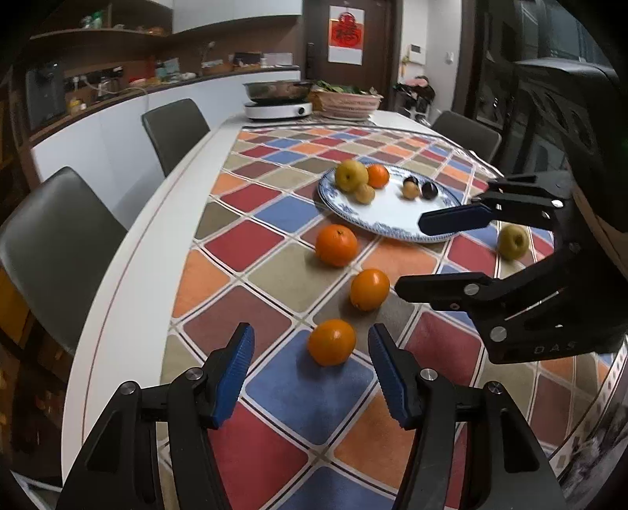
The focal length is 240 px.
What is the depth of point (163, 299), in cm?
19.8
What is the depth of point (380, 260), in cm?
24.1
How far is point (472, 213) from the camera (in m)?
0.131
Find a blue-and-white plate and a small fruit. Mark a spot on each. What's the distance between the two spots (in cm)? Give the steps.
Blue-and-white plate: at (393, 216), depth ≈ 29.3 cm
Small fruit: at (332, 340), depth ≈ 14.9 cm
Offset in the image plane ≈ 14.4 cm
Depth offset = 29.3 - 14.9 = 14.4 cm
Distance = √(offset in the image plane² + depth offset²) = √(14.4² + 14.4²) = 20.4 cm
